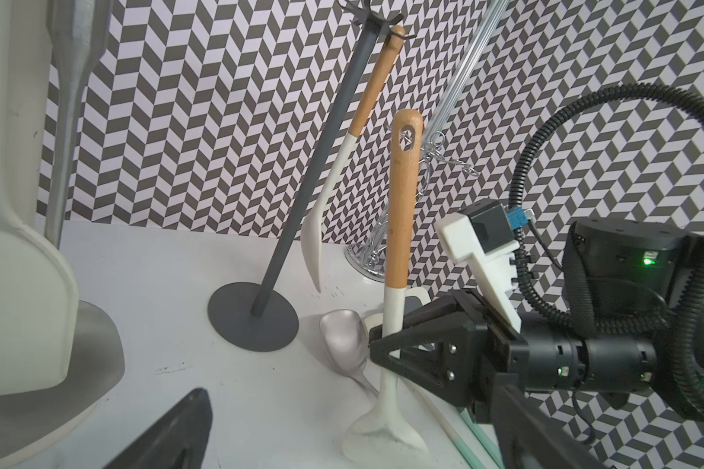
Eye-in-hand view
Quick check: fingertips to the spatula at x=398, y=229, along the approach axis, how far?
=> About 135 millimetres
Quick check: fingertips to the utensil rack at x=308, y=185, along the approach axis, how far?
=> About 302 millimetres
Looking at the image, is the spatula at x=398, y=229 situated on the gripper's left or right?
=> Right
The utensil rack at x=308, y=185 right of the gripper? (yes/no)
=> No
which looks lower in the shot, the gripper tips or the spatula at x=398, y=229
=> The gripper tips
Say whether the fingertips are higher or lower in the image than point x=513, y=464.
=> Higher
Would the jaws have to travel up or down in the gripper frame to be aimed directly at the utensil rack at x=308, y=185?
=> Down
